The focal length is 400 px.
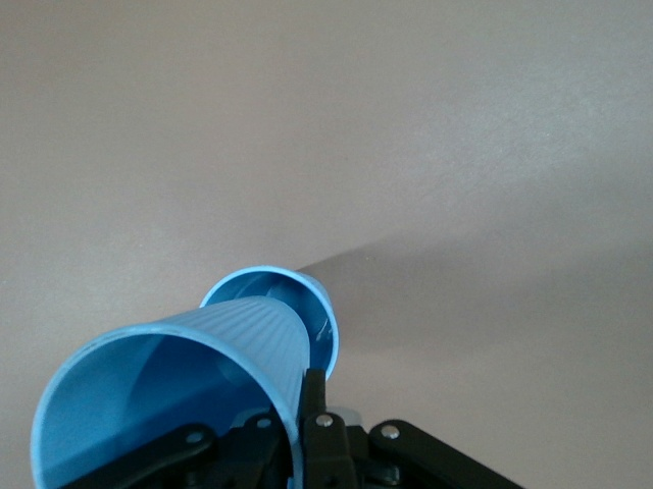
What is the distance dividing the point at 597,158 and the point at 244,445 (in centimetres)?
31.8

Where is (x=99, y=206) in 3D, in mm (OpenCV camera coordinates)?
(-197, -34, 337)

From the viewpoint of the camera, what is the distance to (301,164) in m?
0.318

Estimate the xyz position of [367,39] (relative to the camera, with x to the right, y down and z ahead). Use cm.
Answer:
(3.1, -16.4, 31.1)

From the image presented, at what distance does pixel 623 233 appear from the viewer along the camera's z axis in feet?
0.968

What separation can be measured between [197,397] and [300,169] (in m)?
0.190

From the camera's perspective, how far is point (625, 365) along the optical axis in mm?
298

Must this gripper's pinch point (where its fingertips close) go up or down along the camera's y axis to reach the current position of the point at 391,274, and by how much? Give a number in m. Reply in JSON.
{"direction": "up", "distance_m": 0.037}

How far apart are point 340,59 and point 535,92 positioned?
152 millimetres

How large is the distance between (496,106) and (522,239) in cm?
10.5

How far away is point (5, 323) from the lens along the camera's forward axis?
35.0 centimetres

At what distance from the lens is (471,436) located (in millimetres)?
312

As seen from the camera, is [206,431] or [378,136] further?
[378,136]

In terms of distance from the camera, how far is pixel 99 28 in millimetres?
333

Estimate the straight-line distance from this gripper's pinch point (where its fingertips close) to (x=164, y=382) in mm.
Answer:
66

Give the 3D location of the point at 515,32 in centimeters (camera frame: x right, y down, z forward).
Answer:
(14.3, -16.4, 29.9)

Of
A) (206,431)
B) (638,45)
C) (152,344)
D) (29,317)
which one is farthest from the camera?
(29,317)

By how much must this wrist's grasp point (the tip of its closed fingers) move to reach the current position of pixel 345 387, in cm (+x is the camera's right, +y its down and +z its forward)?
(2.4, 5.5, 15.6)

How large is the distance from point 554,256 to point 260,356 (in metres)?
0.259

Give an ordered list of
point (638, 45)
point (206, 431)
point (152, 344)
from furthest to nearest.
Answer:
point (638, 45), point (152, 344), point (206, 431)

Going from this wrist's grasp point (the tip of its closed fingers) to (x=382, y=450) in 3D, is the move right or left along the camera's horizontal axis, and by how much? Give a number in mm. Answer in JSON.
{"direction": "right", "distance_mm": 25}

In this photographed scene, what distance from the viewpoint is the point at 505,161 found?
30.2 centimetres

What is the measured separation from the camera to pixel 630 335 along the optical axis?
0.297 meters

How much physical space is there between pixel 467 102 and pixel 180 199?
0.244 metres

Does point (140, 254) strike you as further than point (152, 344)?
Yes

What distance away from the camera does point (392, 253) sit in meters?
0.313

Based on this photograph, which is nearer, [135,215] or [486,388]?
[486,388]
